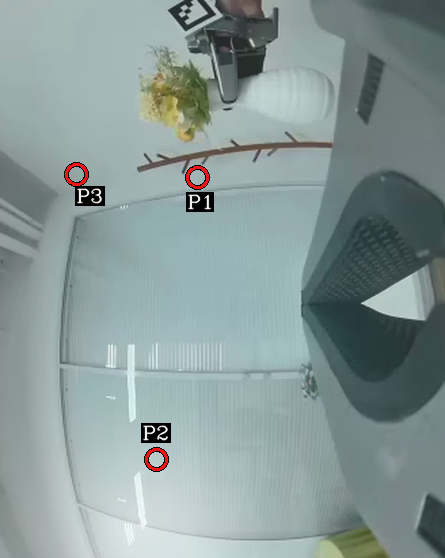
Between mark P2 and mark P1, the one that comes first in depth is mark P2.
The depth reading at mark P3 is 45 inches.
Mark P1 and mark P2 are 64 inches apart.
